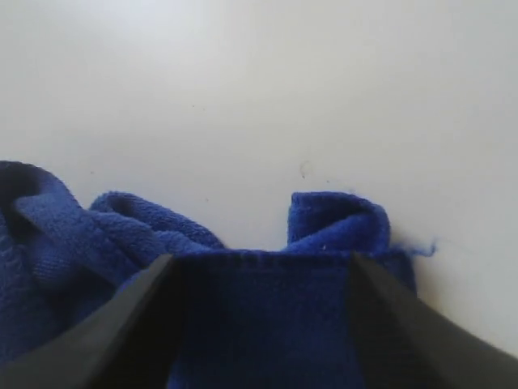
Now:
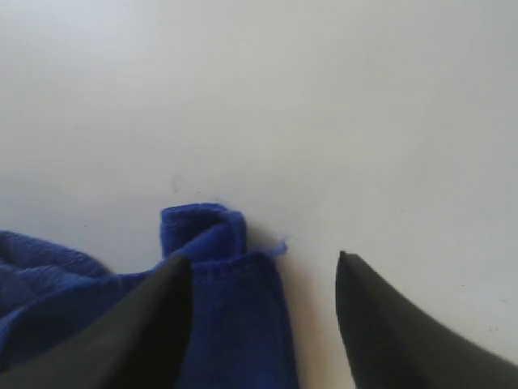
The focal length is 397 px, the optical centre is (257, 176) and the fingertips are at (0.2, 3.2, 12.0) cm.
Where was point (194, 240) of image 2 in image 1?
[329, 227]
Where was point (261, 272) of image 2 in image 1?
[400, 271]
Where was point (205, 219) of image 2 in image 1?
[345, 208]
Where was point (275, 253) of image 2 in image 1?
[417, 253]
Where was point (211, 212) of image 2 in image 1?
[352, 202]
